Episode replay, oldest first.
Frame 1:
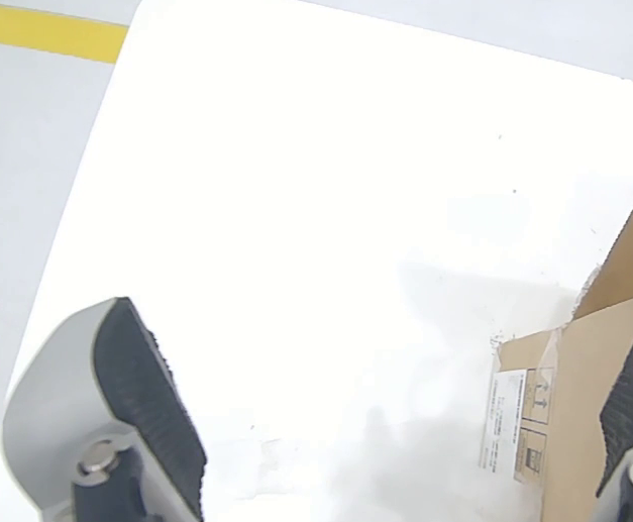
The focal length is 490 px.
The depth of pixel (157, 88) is 48.4 cm.
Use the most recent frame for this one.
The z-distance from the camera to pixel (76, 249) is 45.5 cm.
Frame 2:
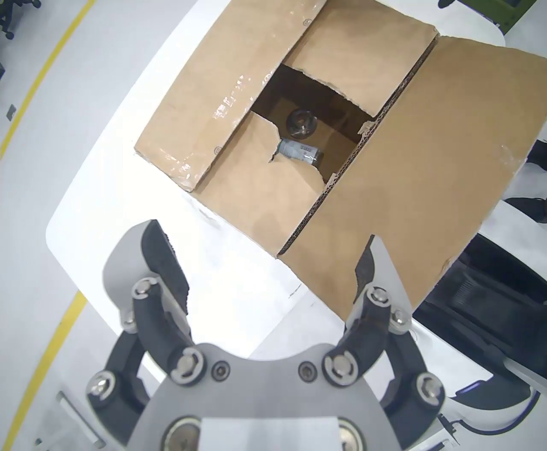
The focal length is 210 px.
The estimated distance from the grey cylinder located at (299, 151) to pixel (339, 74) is 13.5 cm.
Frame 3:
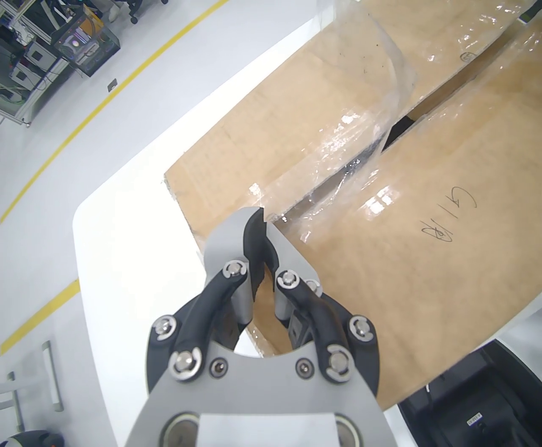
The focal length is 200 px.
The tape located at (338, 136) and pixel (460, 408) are 76.2 cm apart.
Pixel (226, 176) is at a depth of 16.4 cm.
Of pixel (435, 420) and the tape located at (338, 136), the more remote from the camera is pixel (435, 420).
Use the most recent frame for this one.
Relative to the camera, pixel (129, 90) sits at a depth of 162.3 cm.
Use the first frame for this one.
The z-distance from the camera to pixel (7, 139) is 118.9 cm.
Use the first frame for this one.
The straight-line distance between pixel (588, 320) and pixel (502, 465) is 17.0 cm.
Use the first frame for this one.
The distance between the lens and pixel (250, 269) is 43.6 cm.
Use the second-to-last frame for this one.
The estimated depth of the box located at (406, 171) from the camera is 17.5 cm.
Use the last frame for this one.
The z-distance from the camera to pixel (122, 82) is 169.8 cm.
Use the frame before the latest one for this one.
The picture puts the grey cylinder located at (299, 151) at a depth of 33.6 cm.
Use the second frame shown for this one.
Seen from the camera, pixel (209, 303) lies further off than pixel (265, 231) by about 18.7 cm.
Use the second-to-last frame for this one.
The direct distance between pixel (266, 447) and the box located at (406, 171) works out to 20.6 cm.
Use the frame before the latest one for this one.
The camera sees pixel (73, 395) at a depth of 120.6 cm.
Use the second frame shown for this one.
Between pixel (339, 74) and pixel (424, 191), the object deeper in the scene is pixel (339, 74).
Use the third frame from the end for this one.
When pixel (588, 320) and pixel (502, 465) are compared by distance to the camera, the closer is pixel (588, 320).
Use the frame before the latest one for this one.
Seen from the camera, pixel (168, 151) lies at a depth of 24.4 cm.
